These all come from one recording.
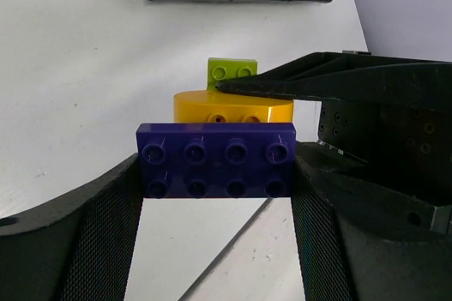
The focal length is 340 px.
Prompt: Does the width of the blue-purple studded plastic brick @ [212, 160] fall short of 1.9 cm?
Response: no

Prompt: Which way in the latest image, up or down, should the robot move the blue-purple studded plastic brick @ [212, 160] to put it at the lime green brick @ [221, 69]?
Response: up

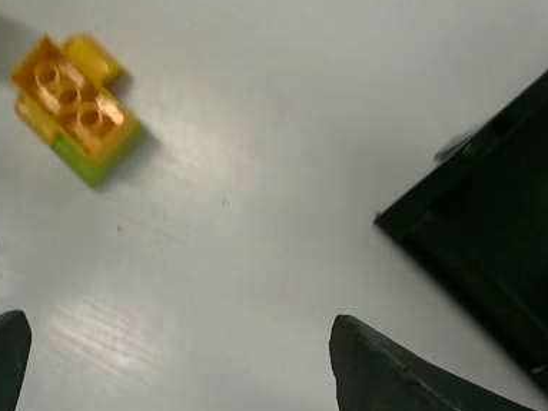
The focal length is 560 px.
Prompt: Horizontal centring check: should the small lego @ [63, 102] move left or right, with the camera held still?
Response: right

